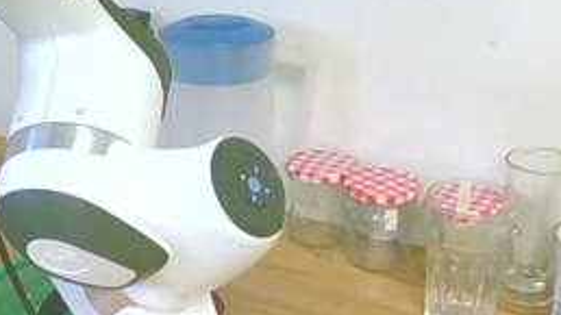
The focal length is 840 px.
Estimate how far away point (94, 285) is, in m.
0.545
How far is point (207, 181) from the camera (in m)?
0.507
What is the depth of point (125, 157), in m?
0.506
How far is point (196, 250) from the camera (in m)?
0.530
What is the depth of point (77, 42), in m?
0.529
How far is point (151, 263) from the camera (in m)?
0.527
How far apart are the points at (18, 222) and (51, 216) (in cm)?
2.4
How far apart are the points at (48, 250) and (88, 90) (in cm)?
10.3
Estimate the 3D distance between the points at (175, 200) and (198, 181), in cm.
1.9
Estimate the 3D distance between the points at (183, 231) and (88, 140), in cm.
7.9
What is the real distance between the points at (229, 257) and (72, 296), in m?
0.212
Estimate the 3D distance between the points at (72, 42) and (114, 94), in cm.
4.3
